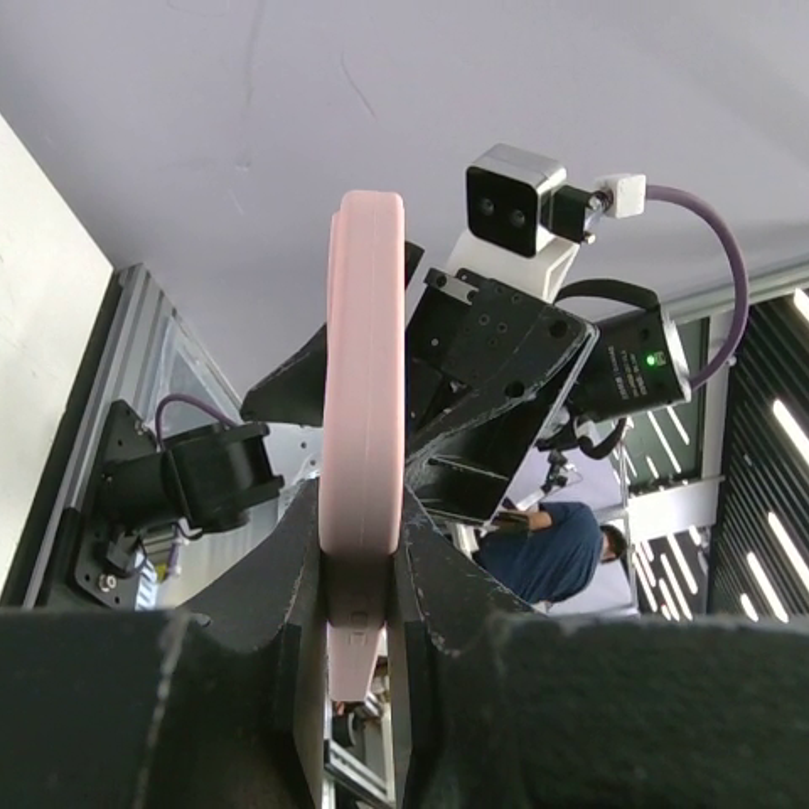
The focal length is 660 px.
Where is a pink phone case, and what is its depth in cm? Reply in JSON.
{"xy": [366, 278], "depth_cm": 11.1}
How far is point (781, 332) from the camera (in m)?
4.10
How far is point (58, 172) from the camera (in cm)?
68.3
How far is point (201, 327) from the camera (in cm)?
85.3
